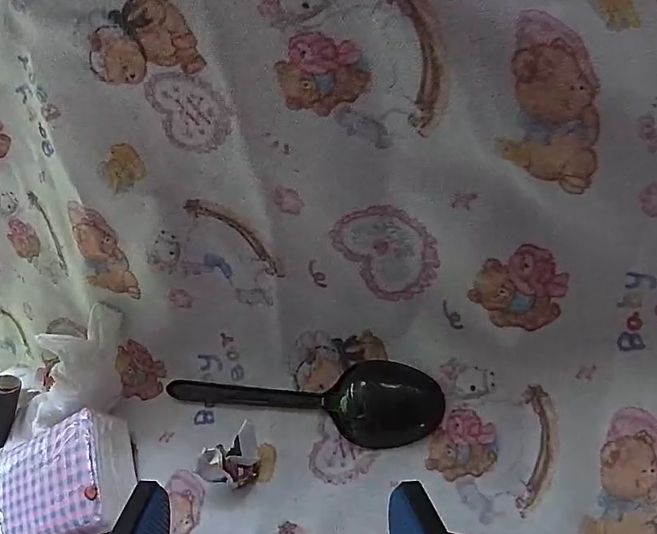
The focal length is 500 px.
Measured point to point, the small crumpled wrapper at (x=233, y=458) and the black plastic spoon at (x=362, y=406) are 5.3 cm apart.
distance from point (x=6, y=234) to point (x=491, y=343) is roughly 22.2 cm
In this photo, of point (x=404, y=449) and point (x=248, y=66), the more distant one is point (x=404, y=449).
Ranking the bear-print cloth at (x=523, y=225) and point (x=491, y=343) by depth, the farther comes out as point (x=491, y=343).
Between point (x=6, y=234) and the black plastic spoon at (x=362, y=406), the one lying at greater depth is point (x=6, y=234).
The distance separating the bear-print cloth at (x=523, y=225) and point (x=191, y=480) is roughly 15.2 cm.
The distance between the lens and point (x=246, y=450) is 17.1 cm.
